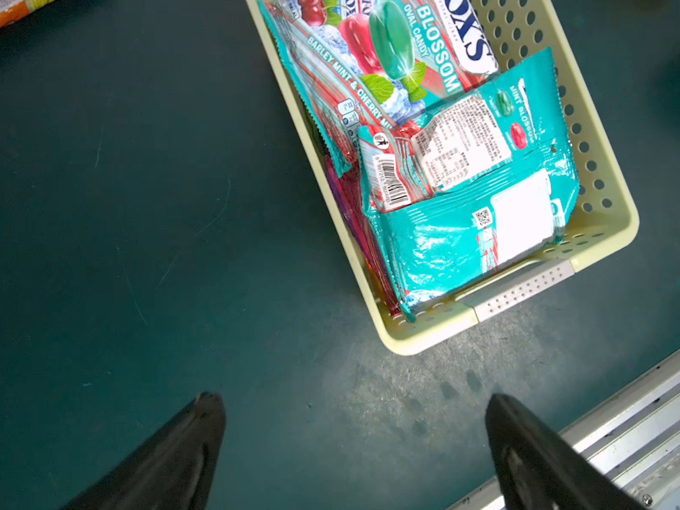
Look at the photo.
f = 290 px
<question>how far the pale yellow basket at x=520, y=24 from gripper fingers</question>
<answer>29.2 cm</answer>
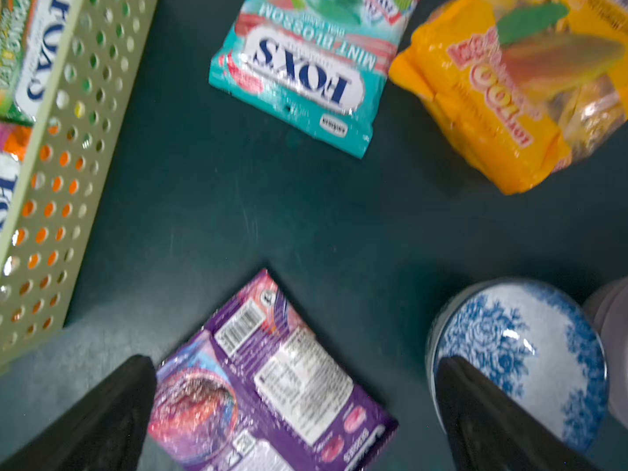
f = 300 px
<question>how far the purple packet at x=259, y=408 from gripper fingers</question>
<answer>14.3 cm</answer>
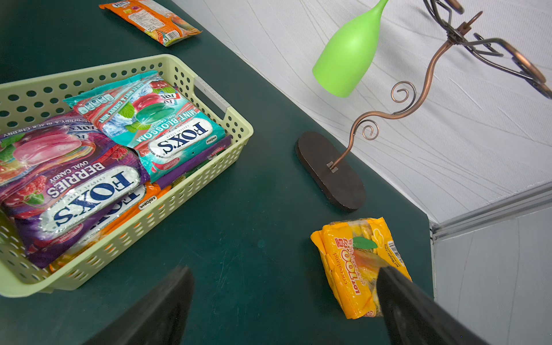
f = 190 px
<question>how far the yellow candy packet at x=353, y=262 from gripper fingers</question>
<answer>28.7 cm</answer>
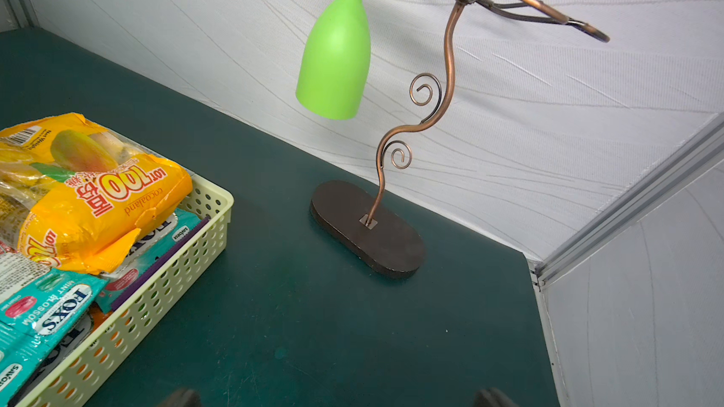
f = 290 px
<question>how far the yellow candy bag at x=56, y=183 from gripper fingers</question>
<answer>30.5 cm</answer>
